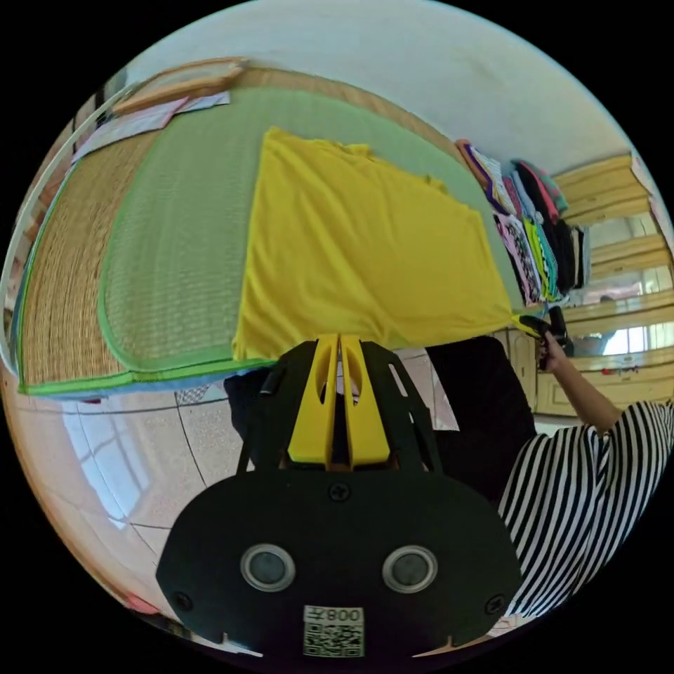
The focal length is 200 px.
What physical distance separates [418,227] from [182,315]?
0.46 metres

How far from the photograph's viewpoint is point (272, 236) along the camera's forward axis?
24.0 centimetres

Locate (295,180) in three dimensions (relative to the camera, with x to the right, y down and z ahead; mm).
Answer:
(-73, -270, 260)

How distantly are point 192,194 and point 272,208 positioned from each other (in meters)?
0.15

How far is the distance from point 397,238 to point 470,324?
263 mm

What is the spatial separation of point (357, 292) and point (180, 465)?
1037 mm

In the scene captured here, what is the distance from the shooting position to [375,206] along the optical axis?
321 mm

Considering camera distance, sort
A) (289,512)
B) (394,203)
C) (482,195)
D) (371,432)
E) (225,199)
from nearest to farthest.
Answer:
1. (289,512)
2. (371,432)
3. (225,199)
4. (394,203)
5. (482,195)

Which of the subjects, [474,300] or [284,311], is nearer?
[284,311]

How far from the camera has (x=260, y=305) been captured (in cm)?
22.6

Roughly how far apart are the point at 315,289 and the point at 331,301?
27 millimetres

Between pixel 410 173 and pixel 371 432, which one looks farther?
pixel 410 173

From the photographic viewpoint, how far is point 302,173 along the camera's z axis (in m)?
0.27

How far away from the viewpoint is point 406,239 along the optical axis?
345 millimetres

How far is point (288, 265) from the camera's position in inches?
9.62

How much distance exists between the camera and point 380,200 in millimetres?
329

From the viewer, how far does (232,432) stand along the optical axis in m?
0.74

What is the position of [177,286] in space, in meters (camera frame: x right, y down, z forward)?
(-0.210, -0.073, 0.200)

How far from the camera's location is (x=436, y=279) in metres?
0.37

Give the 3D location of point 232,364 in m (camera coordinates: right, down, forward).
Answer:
(-0.130, 0.026, 0.220)

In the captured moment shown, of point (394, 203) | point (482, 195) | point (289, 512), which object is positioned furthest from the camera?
point (482, 195)

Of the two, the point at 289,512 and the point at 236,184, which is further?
the point at 236,184

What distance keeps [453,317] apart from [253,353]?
1.258 feet
